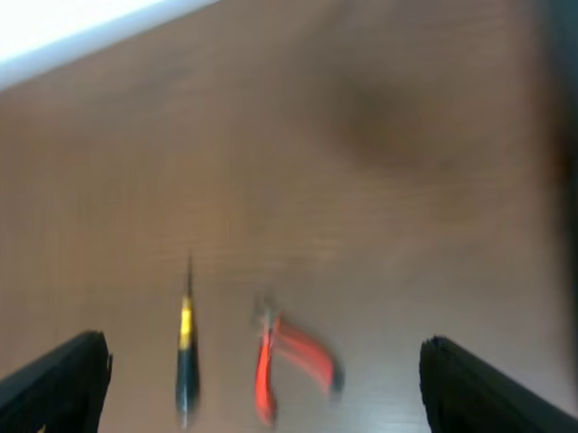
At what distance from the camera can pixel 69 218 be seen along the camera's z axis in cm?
48.0

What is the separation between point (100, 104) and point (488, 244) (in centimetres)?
47.4

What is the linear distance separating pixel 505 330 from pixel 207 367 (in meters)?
0.272

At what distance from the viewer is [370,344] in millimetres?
350

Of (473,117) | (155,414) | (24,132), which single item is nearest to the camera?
(473,117)

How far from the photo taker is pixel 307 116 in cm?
40.3

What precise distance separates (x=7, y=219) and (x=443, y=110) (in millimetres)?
559

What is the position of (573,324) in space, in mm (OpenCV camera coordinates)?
(216, 82, 308)

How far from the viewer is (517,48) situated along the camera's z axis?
35.2 cm

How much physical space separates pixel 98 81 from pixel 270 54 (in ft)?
0.802

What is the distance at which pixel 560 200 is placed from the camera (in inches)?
12.75

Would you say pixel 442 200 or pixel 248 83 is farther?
pixel 248 83

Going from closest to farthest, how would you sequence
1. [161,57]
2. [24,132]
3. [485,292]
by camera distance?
1. [485,292]
2. [161,57]
3. [24,132]

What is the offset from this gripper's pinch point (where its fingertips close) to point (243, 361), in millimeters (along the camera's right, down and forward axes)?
(-38, 109, 286)

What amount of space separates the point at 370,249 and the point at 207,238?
169 mm

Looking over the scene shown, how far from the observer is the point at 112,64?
50.0 centimetres

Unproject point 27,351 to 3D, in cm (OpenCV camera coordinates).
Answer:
(-32.8, 17.0, 46.6)

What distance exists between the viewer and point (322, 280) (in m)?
0.371

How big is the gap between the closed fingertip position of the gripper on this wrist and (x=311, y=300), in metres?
0.281

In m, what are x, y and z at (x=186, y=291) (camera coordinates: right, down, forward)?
(-0.111, 0.081, 0.413)

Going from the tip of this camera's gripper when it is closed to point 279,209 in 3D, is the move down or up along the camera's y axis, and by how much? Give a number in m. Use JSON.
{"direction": "up", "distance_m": 0.041}

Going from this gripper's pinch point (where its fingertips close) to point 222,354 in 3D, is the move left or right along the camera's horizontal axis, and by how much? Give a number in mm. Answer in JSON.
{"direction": "left", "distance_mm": 61}

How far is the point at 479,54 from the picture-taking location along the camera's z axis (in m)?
0.361

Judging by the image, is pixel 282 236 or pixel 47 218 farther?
pixel 47 218

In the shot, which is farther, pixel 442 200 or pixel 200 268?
pixel 200 268

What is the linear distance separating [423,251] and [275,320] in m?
0.151

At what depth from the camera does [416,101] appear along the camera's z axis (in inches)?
14.63
